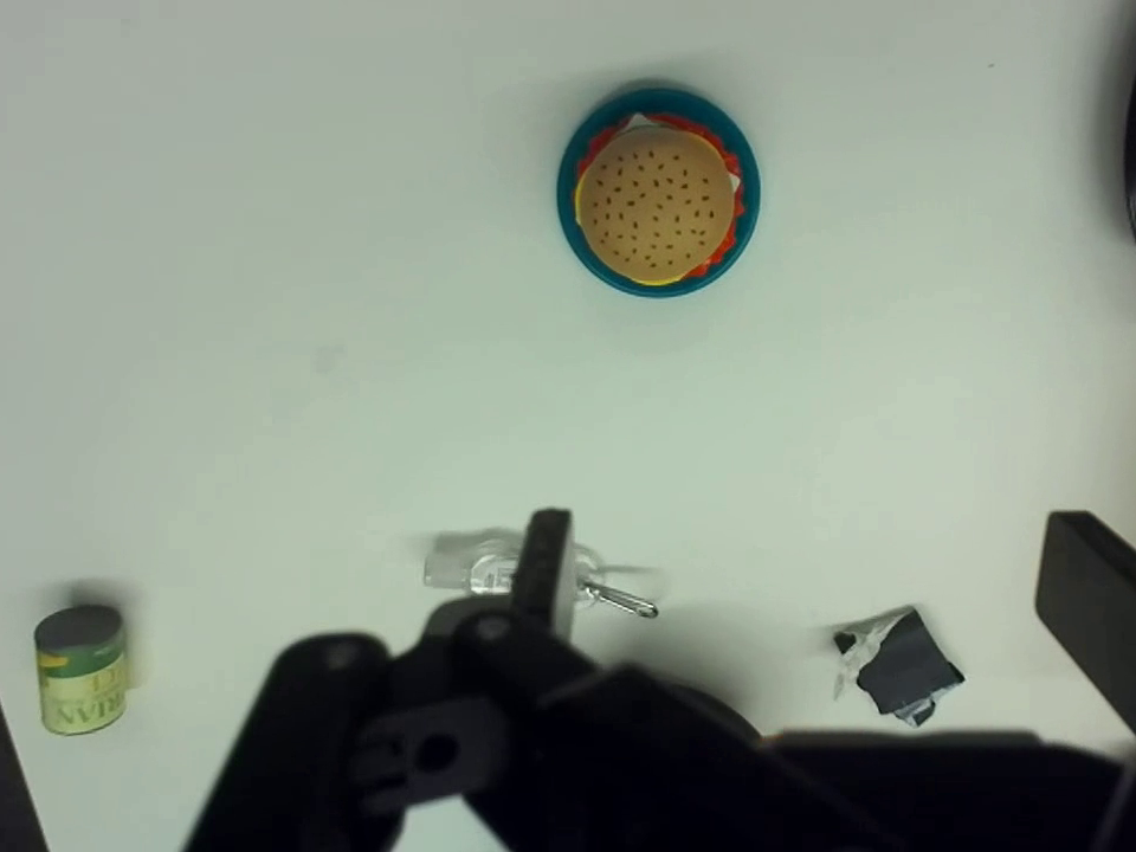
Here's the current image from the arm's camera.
Question: If the robot finishes with the small dark foil packet at 910,667 and moves on to the toy burger, is its sideways motion in the image to the right or left? Return JSON.
Answer: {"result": "left"}

Question: So that the arms' paths don't cross, which object should the right-hand arm in the image handle, the small dark foil packet at 910,667 or the toy burger? Return JSON.
Answer: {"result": "the small dark foil packet"}

Question: With scissors working up from the picture's bottom, which of the toy burger or the small dark foil packet at 910,667 do they reach first? Return JSON.
Answer: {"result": "the small dark foil packet"}

Question: Zoomed in at the top of this image and scrolling down, which of the small dark foil packet at 910,667 or the toy burger comes into view first? Return JSON.
Answer: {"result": "the toy burger"}

